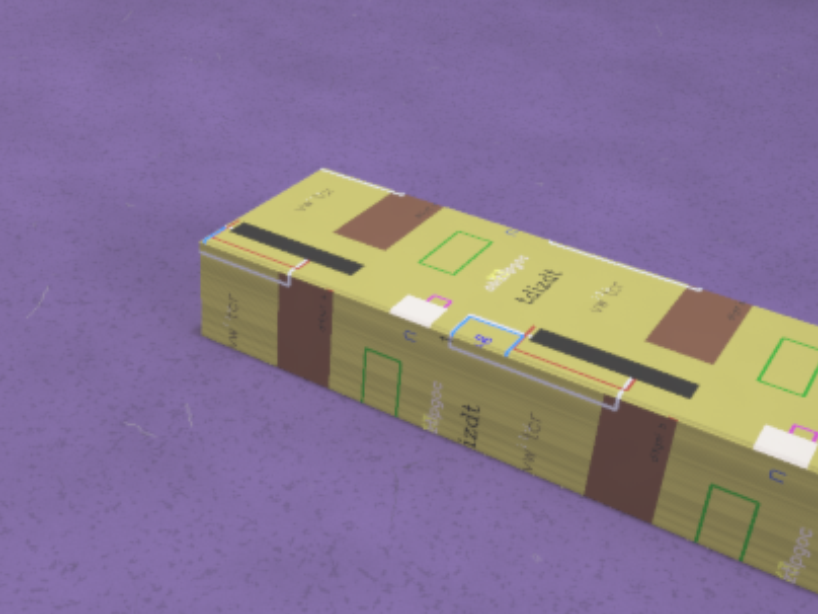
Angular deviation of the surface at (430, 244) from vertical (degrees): 90
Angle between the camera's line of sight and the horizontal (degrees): 31
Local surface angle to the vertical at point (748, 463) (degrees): 0
